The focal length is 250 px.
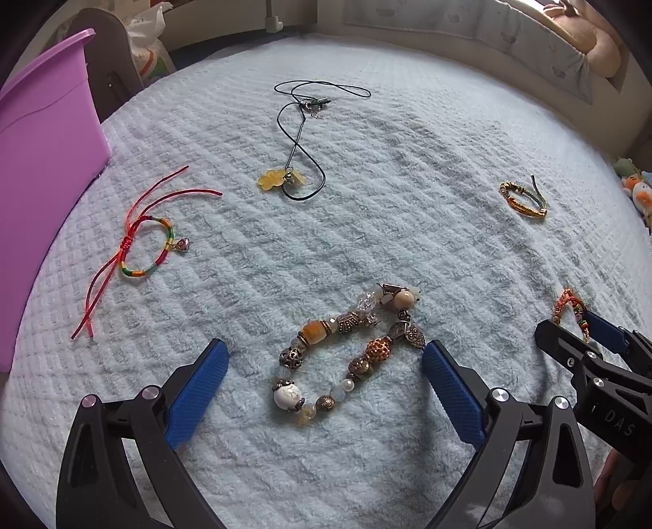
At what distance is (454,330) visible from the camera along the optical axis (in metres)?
0.114

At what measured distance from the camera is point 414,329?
0.113 metres

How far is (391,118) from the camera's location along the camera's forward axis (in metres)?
0.220

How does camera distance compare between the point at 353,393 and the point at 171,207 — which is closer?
the point at 353,393

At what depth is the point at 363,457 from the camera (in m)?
0.084

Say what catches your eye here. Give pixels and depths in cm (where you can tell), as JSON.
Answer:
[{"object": "pale blue fleece blanket", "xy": [407, 182], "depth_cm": 17.0}, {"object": "charm", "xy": [142, 243], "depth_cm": 13.6}, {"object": "chunky beaded bracelet", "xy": [346, 354]}, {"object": "purple plastic bin", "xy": [45, 151]}, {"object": "yellow flower pendant", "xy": [272, 180], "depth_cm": 16.5}]

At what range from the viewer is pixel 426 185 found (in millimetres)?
170

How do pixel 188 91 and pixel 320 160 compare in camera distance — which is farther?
pixel 188 91

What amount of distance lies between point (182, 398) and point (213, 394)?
0.033 meters

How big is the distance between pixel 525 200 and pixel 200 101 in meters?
0.412

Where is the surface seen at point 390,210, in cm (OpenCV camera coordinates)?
(4.1, -3.9, 15.4)

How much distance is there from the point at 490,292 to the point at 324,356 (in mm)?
103

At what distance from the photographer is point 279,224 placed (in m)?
0.145

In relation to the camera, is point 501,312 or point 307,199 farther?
point 307,199

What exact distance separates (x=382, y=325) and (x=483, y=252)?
0.290 feet

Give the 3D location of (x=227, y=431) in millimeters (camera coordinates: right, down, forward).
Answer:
(-43, 70, 87)

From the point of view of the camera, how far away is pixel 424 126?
21.4 centimetres

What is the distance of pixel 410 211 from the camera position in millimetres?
155
